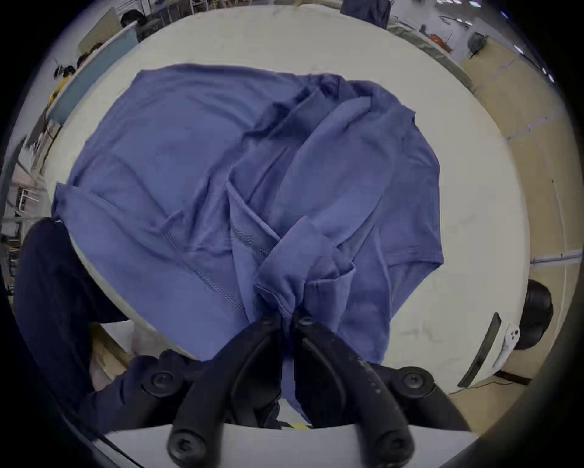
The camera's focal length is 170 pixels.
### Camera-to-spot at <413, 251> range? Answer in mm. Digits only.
127

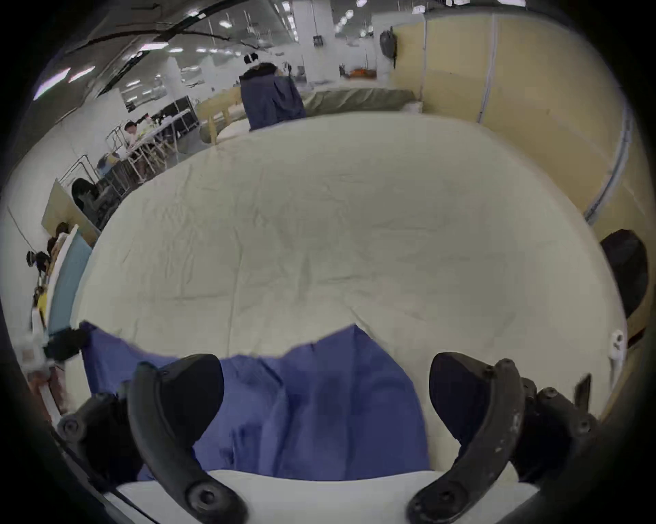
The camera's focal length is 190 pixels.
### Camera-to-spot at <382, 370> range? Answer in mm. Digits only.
164

